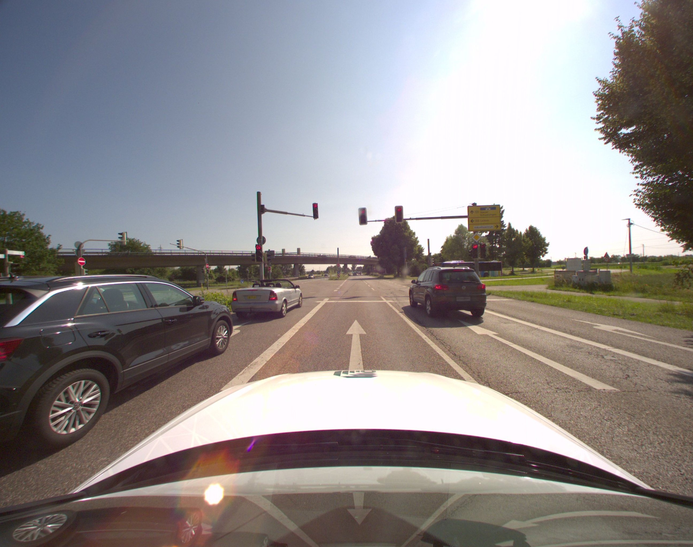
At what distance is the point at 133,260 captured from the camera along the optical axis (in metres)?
49.8

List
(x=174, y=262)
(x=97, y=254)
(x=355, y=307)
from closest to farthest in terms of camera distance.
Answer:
(x=355, y=307) → (x=97, y=254) → (x=174, y=262)

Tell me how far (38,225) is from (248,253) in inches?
1310

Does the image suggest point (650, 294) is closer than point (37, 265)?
Yes

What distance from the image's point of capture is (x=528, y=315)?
8.60 m

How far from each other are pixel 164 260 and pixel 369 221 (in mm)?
51595

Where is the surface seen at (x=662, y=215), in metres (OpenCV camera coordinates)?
(9.46, -1.68, 7.87)

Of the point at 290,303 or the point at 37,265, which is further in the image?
the point at 37,265

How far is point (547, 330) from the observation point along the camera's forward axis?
642cm

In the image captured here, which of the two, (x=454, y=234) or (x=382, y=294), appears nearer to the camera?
(x=382, y=294)

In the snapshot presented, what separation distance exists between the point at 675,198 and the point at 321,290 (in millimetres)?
19225

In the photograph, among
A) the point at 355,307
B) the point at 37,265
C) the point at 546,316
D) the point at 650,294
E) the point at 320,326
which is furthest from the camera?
the point at 37,265

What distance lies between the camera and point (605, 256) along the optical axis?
36.2 m

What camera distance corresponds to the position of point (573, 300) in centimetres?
1226

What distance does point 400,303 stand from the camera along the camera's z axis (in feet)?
40.2

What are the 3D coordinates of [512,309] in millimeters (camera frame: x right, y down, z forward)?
(6243, 1422, 10051)

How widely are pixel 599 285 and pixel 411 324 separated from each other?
661 inches

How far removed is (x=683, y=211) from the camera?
7.64 m

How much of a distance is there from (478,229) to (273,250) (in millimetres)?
40426

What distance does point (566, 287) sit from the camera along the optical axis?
18.6 metres

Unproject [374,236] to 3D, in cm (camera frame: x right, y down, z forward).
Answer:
(567, -854, 6270)

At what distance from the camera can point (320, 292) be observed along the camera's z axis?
797 inches

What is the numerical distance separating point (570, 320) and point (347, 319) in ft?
21.5
